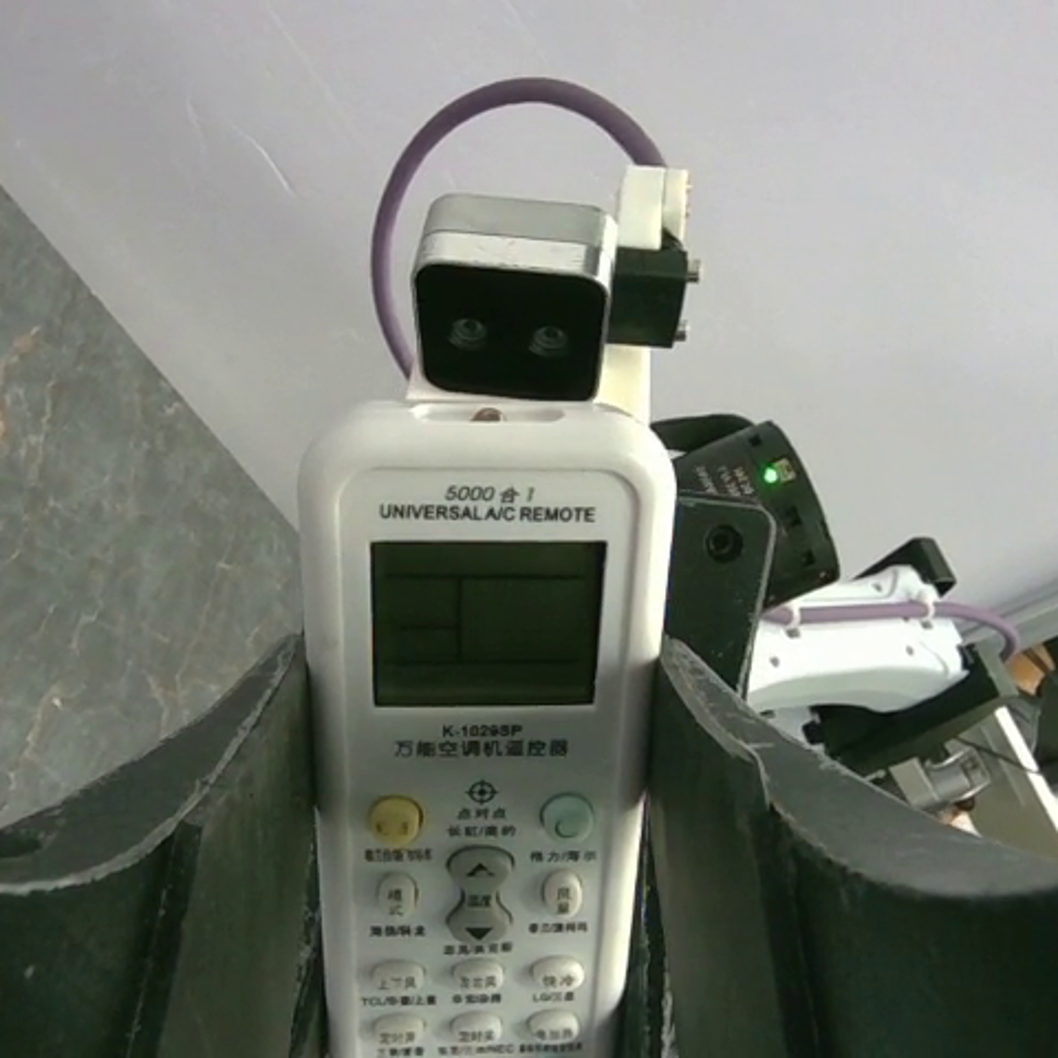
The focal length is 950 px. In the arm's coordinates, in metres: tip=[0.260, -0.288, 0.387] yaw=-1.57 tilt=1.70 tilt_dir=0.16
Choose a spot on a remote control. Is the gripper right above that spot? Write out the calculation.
Remote control: at (488, 505)
Spot straight below the gripper: (485, 654)
Gap right in the picture ≈ -0.024 m
Gap up in the picture ≈ -0.002 m
Picture right, in the arm's axes = (cos(yaw), sin(yaw)) = (cos(-1.57), sin(-1.57)) = (0.001, -1.000)
Picture up, in the arm's axes = (-sin(yaw), cos(yaw)) = (1.000, 0.001)
Move = gap right × picture right + gap up × picture up = -0.024 × (0.001, -1.000) + (-0.002) × (1.000, 0.001) = (-0.002, 0.024) m
New position = tip + move = (0.260, -0.288) + (-0.002, 0.024) = (0.258, -0.264) m
Length of the move = √((-0.002)² + 0.024²) = 0.024 m
Lined up (within 0.02 m)? 0.024 ≥ 0.02, so no
